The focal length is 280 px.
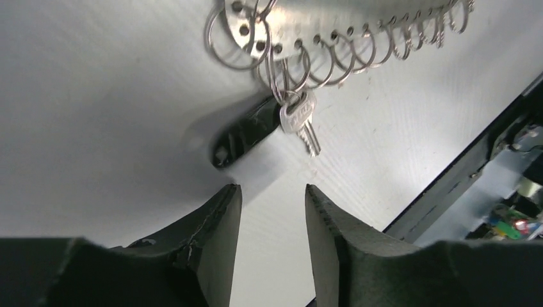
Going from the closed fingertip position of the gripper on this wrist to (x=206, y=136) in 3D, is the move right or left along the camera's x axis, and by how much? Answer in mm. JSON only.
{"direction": "left", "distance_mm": 29}

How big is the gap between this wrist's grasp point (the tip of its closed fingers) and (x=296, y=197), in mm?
45

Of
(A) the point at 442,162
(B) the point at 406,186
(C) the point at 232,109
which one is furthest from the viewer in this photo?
(A) the point at 442,162

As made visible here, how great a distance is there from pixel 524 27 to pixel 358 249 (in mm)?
297

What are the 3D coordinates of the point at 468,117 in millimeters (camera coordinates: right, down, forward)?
(196, -39, 279)

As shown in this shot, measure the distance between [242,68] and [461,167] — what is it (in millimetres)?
358

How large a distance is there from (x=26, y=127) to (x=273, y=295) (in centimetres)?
23.3

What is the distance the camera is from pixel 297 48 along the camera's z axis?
0.412ft

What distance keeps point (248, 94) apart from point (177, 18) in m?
0.04

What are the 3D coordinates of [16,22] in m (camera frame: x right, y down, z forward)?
(-0.069, -0.036, 0.074)

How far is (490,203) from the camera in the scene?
644 millimetres

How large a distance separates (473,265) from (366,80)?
14.8cm

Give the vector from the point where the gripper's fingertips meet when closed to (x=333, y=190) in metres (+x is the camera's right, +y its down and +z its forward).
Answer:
(0.046, 0.008, 0.063)

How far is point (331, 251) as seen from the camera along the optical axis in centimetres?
7.5

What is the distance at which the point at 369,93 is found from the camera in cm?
17.2

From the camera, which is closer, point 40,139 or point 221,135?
point 40,139

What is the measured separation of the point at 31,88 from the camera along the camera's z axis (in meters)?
0.08

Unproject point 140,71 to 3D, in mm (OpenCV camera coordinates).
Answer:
(-47, -30, 97)

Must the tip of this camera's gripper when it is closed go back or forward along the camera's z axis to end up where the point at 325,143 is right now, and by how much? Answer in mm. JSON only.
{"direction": "forward", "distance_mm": 26}

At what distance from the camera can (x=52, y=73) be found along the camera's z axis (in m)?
0.08

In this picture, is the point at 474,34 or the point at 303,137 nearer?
the point at 303,137

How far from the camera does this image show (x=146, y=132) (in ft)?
0.36

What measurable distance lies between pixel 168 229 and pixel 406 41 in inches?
6.45

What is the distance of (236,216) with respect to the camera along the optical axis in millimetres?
126

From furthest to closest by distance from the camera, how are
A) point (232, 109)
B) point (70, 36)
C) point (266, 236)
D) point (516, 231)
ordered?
point (516, 231) > point (266, 236) > point (232, 109) > point (70, 36)

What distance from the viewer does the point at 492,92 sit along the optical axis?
0.28m

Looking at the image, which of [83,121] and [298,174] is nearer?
[83,121]
